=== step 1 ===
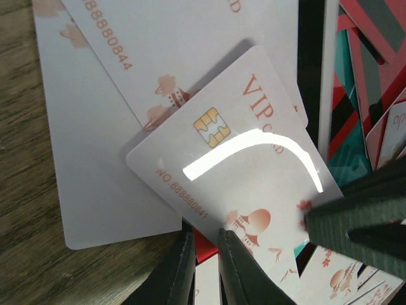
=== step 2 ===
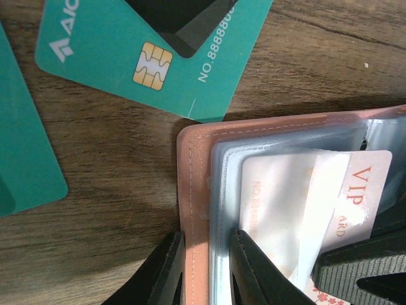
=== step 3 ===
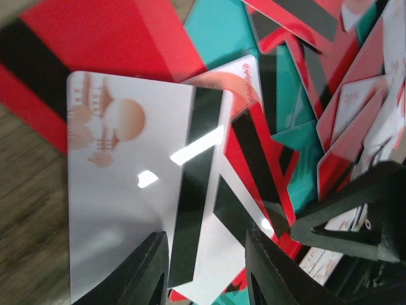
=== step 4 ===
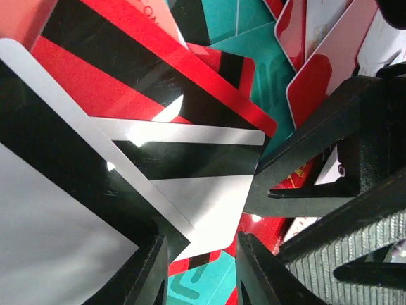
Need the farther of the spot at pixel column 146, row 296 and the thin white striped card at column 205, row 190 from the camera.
The thin white striped card at column 205, row 190 is further.
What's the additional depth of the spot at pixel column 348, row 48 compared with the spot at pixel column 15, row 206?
Looks like 73 mm.
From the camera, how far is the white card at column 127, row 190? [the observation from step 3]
It's 83 mm away.
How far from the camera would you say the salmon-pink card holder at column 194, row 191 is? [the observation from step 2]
Looks like 86 mm.
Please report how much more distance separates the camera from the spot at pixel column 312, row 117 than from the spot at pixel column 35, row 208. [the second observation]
The spot at pixel column 312, row 117 is farther by 23 mm.
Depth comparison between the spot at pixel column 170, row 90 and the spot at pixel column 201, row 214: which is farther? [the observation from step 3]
The spot at pixel column 201, row 214 is further away.
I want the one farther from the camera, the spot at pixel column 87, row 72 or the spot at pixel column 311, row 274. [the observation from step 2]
The spot at pixel column 311, row 274 is more distant.
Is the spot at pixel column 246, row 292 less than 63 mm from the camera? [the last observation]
No.
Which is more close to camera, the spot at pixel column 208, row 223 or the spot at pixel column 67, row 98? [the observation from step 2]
That's the spot at pixel column 67, row 98.
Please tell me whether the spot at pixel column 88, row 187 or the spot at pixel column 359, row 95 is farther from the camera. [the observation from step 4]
The spot at pixel column 359, row 95 is further.
